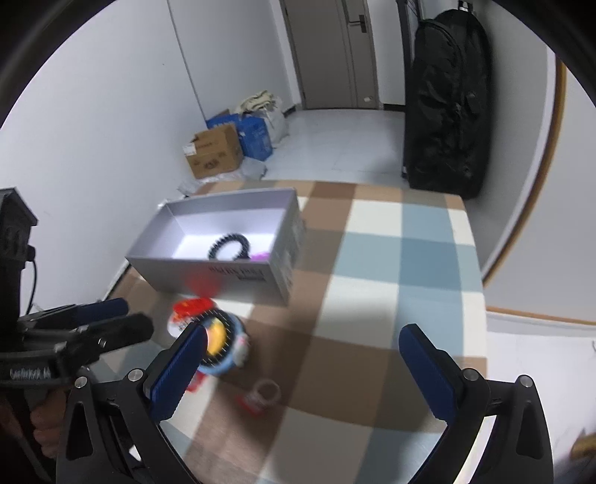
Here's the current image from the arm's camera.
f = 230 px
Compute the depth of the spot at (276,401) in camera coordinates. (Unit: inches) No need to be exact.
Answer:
6
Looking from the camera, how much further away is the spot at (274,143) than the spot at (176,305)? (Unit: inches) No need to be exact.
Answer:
49
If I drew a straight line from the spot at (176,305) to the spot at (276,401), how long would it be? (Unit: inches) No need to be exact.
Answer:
5
